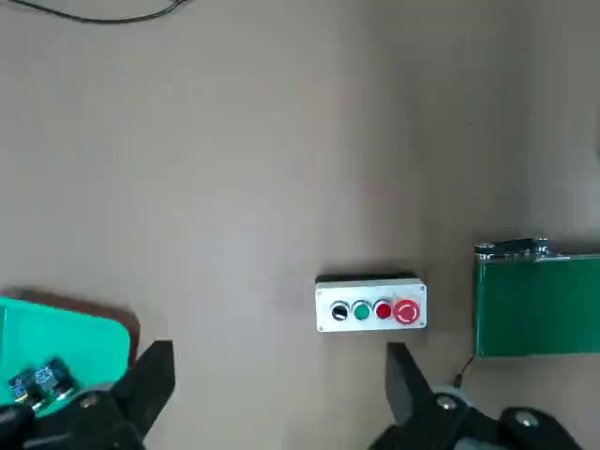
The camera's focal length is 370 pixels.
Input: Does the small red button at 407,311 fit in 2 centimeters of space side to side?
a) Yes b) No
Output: b
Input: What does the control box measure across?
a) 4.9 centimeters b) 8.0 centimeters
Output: b
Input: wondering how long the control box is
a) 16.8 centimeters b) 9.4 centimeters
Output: a
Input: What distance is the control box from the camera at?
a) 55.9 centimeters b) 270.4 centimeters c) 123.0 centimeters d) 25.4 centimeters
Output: a
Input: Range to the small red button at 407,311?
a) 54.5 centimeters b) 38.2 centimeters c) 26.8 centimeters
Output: a
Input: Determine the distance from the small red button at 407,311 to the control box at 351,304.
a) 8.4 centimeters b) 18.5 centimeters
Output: a
